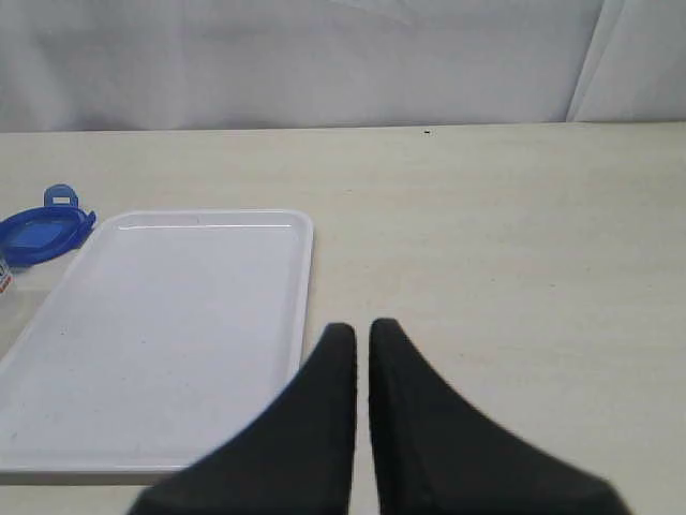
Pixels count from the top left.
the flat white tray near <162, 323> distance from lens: 16 inches.
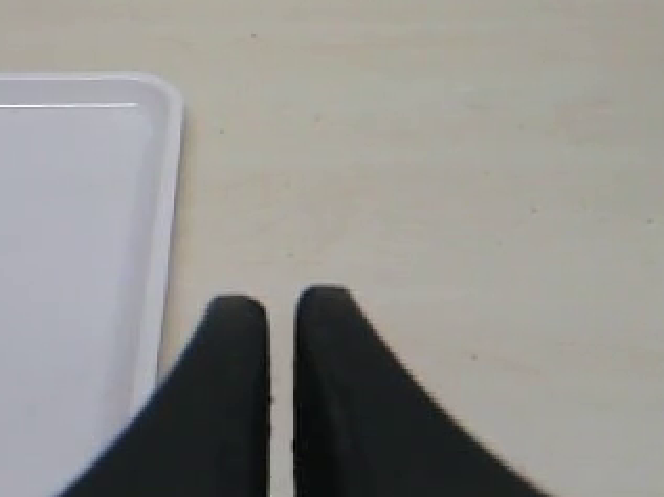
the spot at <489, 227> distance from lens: 19 inches.
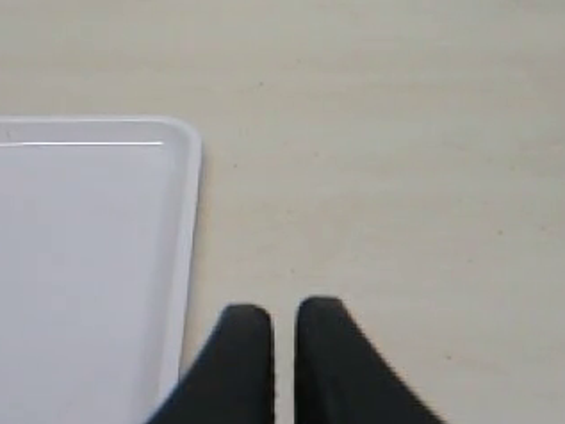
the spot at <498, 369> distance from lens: 15 inches.
